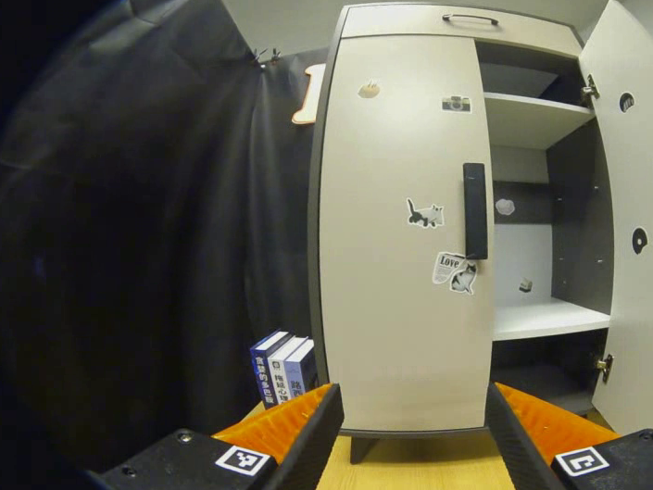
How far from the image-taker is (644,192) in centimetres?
22.3

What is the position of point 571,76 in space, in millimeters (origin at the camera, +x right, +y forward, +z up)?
(463, 364, 430)

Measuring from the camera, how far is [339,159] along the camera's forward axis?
417mm

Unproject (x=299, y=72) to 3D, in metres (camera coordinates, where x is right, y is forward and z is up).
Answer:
(-0.157, 0.943, 0.722)

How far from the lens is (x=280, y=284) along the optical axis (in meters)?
0.94

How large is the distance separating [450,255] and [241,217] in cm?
71.6

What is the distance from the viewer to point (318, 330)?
0.42 metres

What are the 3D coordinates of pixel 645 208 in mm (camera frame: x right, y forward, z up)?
(424, 225, 69)

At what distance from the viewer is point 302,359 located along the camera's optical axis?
53.7cm

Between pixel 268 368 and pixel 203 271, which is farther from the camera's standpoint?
pixel 203 271

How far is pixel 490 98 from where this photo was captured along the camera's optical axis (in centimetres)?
39.7

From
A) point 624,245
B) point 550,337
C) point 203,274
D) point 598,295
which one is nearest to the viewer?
point 624,245

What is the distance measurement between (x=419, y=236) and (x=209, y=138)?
2.284 ft

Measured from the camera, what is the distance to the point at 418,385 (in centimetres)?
38.1

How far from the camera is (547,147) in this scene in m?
0.55

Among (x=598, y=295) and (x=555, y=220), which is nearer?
(x=598, y=295)

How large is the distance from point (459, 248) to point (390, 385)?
255mm

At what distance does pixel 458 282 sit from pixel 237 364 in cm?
72.5

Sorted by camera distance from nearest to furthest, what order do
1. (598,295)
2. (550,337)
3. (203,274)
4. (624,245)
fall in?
(624,245) < (598,295) < (550,337) < (203,274)

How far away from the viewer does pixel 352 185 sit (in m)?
0.41

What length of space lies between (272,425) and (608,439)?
0.14 metres

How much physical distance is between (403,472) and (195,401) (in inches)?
21.94
